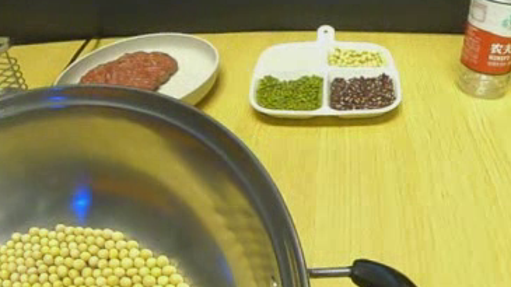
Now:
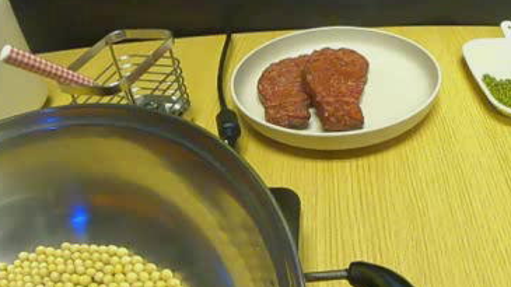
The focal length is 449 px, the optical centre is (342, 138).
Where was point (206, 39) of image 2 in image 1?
[69, 44]
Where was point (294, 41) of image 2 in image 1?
[123, 46]
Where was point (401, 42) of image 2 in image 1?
[205, 46]
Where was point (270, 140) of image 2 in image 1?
hidden
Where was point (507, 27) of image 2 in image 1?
[323, 31]
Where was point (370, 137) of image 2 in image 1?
hidden
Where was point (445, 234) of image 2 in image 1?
hidden
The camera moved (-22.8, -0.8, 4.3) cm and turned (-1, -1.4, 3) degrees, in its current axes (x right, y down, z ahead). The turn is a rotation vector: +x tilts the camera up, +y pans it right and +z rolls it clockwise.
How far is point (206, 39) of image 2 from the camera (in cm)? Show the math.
In image 1: (69, 44)
Lens distortion: too large to triangulate
Estimated depth ≈ 58.1 cm
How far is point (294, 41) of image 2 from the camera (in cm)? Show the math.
In image 1: (123, 46)
Lens distortion: too large to triangulate
Estimated depth ≈ 50.0 cm
